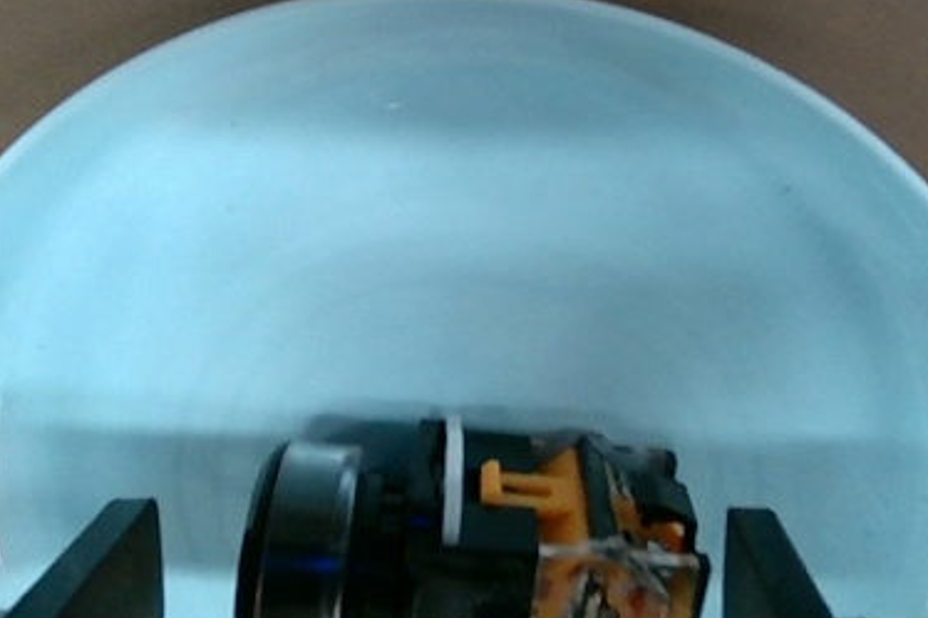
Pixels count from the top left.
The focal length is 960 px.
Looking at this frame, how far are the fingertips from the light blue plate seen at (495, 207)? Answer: 2.3 inches
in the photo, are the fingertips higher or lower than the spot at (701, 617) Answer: higher
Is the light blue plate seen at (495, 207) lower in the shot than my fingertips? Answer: no
